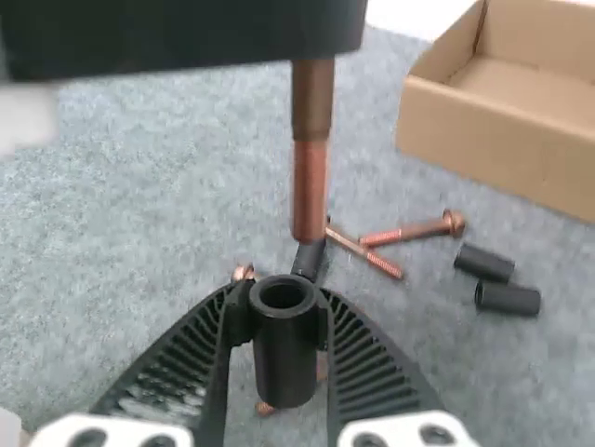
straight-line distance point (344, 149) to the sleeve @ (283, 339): 27 cm
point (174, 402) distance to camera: 8 cm
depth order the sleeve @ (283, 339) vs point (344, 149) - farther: point (344, 149)
